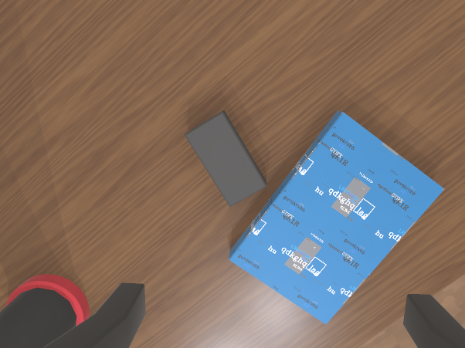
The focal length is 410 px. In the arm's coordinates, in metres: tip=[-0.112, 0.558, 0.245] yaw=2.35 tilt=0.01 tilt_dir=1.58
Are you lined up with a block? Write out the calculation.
Block: at (226, 158)
Where the gripper would land: (261, 165)
Error right in the picture ≈ -0.035 m
Error up in the picture ≈ 0.011 m
Picture right, in the arm's axes = (cos(yaw), sin(yaw)) = (cos(2.35), sin(2.35)) = (-0.703, 0.711)
Picture up, in the arm's axes = (-sin(yaw), cos(yaw)) = (-0.711, -0.703)
Move = error right × picture right + error up × picture up = -0.035 × (-0.703, 0.711) + 0.011 × (-0.711, -0.703) = (0.017, -0.033) m
Target = tip + move = (-0.112, 0.558) + (0.017, -0.033) = (-0.095, 0.525) m
Distance to move = √(0.017² + (-0.033)²) = 0.037 m
Lined up (within 0.02 m)? 0.037 ≥ 0.02, so no
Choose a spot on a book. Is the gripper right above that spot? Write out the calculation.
Book: at (334, 218)
Where the gripper would land: (261, 165)
Error right in the picture ≈ 0.077 m
Error up in the picture ≈ -0.048 m
Picture right, in the arm's axes = (cos(yaw), sin(yaw)) = (cos(2.35), sin(2.35)) = (-0.703, 0.711)
Picture up, in the arm's axes = (-sin(yaw), cos(yaw)) = (-0.711, -0.703)
Move = error right × picture right + error up × picture up = 0.077 × (-0.703, 0.711) + (-0.048) × (-0.711, -0.703) = (-0.020, 0.088) m
Target = tip + move = (-0.112, 0.558) + (-0.020, 0.088) = (-0.132, 0.646) m
Distance to move = √((-0.020)² + 0.088²) = 0.090 m
Lined up (within 0.02 m)? 0.090 ≥ 0.02, so no
